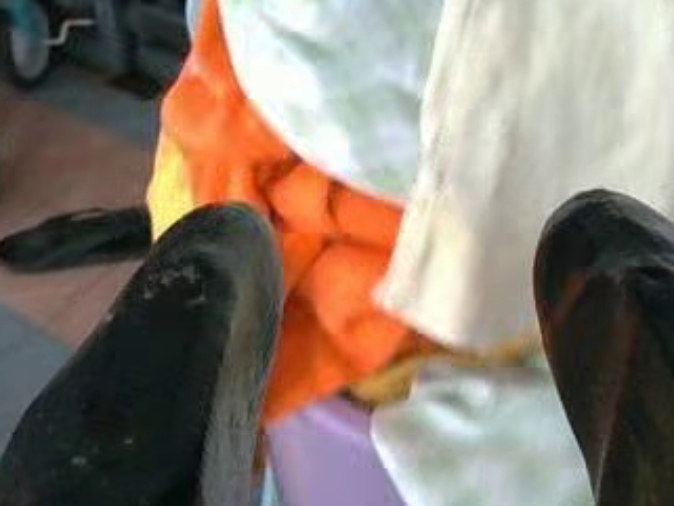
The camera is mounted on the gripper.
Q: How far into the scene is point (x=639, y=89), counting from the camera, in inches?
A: roughly 10.7 in
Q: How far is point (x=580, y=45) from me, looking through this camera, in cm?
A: roughly 27.0 cm
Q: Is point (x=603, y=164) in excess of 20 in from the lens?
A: no
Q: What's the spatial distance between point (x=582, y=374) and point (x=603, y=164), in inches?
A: roughly 8.0 in
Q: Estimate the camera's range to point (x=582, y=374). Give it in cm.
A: roughly 8.9 cm
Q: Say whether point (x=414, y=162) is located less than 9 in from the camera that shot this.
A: no
